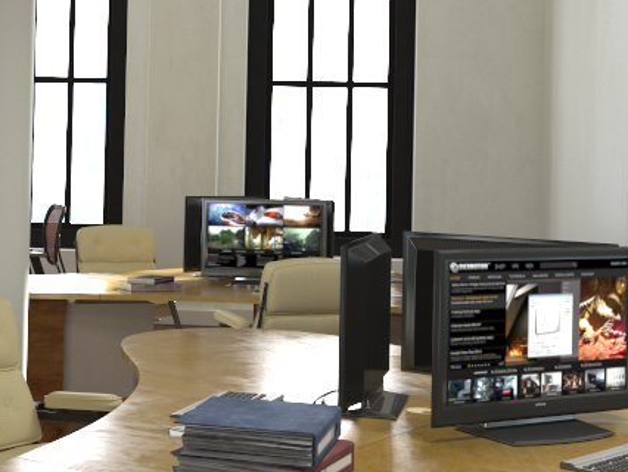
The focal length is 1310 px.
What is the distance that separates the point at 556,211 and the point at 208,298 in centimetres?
479

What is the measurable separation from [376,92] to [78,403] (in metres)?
16.0

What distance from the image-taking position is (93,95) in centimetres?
1903

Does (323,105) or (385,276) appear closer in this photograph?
(385,276)

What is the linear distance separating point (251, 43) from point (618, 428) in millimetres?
8800

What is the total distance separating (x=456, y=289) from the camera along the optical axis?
385 centimetres

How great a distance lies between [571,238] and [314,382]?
21.4ft

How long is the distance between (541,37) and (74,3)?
449cm

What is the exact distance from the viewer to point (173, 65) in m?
12.1

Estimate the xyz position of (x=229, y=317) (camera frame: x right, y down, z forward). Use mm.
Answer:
(-476, 449, 7283)

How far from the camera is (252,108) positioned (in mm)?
12559

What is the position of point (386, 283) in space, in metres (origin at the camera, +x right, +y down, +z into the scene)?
(0.24, 0.16, 4.56)

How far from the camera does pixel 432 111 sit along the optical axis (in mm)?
12373

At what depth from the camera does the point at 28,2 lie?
19.4 ft

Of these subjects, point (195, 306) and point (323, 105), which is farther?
point (323, 105)

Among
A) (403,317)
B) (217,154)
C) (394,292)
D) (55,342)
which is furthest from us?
(217,154)

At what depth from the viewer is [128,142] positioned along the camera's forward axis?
12.4 meters

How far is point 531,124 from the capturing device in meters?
12.4

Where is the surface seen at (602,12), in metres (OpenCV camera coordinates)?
(2.11, -1.66, 9.84)

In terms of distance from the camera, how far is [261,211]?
8.46 metres

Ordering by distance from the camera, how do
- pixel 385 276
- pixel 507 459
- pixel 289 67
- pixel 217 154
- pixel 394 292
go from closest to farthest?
pixel 507 459 < pixel 385 276 < pixel 394 292 < pixel 217 154 < pixel 289 67

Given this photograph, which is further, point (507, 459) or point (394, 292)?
point (394, 292)

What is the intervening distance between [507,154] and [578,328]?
8.37m
